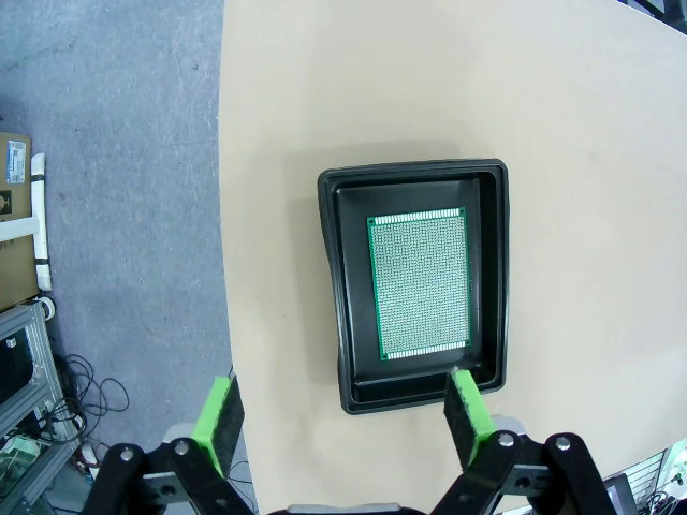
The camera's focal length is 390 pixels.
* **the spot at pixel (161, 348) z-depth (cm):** 120.1
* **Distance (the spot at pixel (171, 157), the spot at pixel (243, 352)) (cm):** 98.1
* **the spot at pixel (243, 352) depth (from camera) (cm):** 30.7
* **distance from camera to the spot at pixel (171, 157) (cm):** 108.2
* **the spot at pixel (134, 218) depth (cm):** 110.8
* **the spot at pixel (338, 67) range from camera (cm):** 27.1
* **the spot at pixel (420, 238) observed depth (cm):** 29.8
